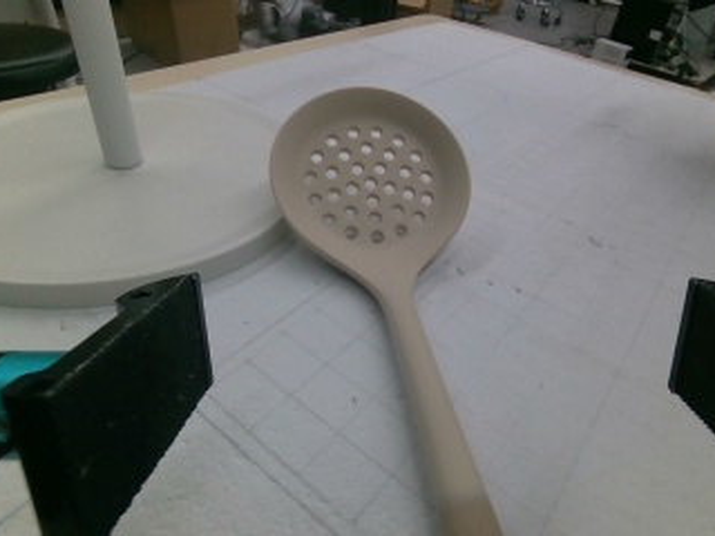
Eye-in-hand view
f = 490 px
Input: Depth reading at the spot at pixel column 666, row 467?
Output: 16.8 cm.
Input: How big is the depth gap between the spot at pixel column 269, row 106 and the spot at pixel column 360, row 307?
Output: 16.6 cm.
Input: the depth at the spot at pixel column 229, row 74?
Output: 43.4 cm.
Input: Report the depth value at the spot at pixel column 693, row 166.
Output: 37.0 cm.
